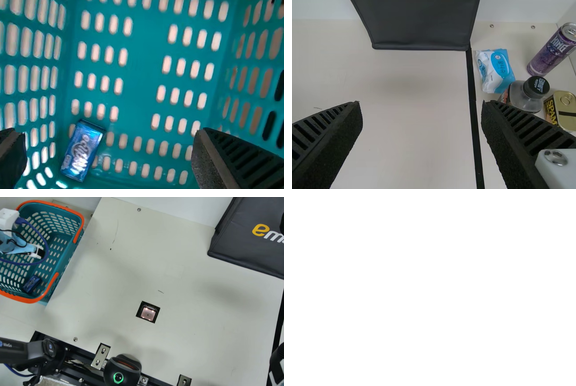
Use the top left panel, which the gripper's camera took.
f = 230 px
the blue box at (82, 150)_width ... 4 cm
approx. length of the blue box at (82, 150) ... 8 cm
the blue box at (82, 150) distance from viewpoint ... 30 cm
